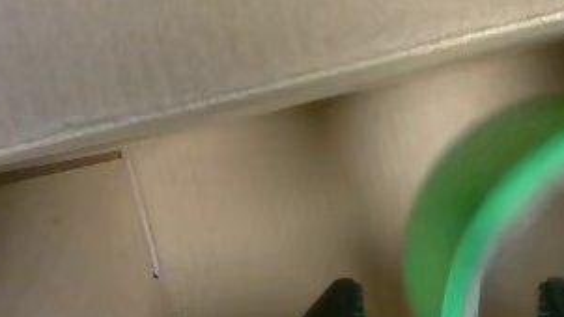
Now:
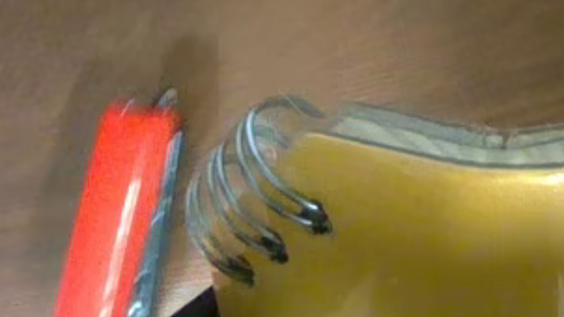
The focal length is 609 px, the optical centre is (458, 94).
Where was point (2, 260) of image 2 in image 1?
out of view
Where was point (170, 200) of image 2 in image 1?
out of view
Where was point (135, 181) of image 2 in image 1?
out of view
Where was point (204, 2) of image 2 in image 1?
out of view
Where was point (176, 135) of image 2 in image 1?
out of view
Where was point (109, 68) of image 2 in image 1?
out of view
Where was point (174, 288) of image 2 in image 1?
out of view
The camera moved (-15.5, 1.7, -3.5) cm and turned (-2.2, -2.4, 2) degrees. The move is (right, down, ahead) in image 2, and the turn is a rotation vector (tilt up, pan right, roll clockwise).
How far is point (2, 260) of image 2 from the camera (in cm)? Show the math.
In image 1: out of view, so can't triangulate
Depth by eye ≈ 25.5 cm
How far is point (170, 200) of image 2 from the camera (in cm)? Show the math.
In image 1: out of view, so can't triangulate
Depth by eye ≈ 24.8 cm
